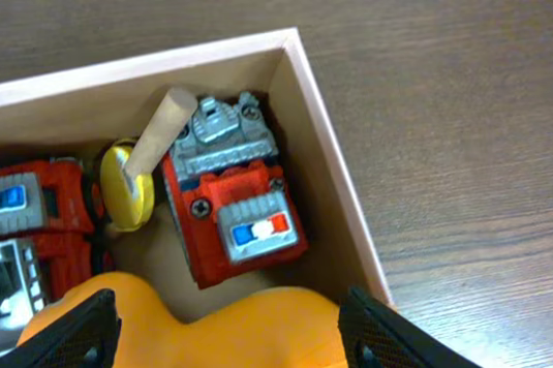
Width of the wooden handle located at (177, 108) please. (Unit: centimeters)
1.4 centimetres
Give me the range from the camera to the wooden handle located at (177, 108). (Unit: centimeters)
15.2 centimetres
